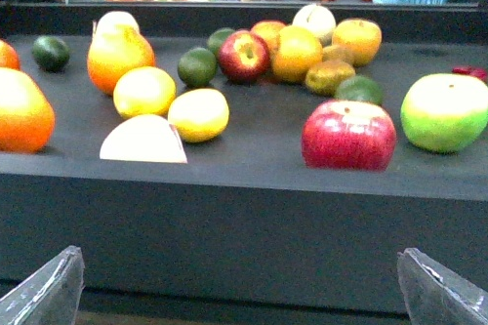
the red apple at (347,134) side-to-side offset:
Right by 11.0 cm.
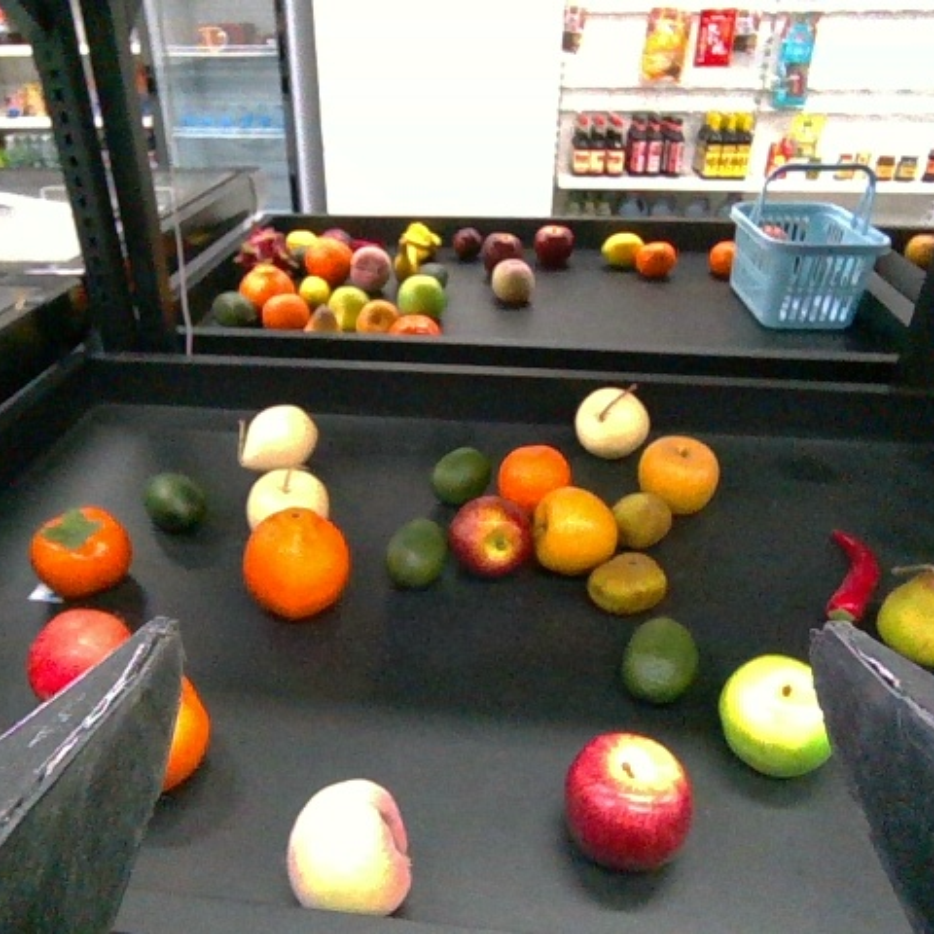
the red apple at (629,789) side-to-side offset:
Right by 12.0 cm.
